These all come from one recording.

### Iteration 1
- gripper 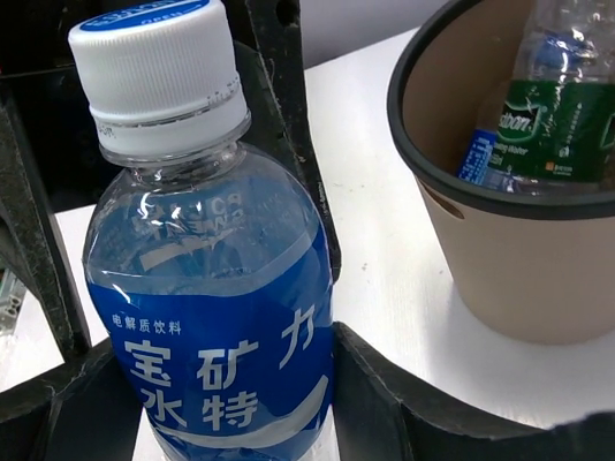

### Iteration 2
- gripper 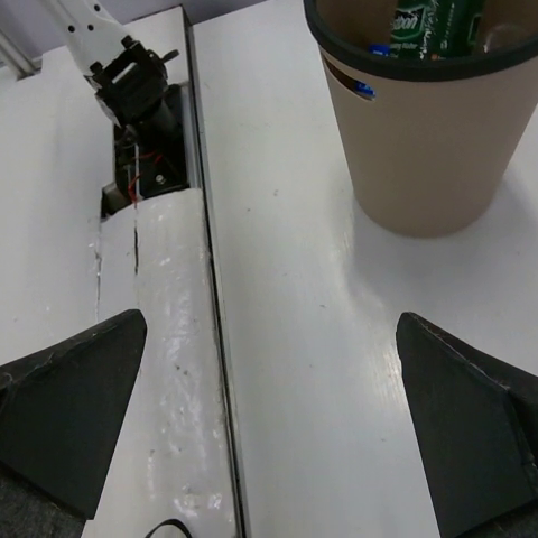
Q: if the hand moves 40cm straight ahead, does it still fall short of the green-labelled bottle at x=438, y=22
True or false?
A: false
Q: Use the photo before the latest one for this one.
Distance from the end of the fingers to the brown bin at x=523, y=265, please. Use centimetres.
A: 21.4
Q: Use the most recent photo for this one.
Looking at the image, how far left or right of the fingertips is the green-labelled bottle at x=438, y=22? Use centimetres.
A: 11.3 right
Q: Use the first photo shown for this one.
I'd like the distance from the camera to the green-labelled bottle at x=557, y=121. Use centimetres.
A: 25.6
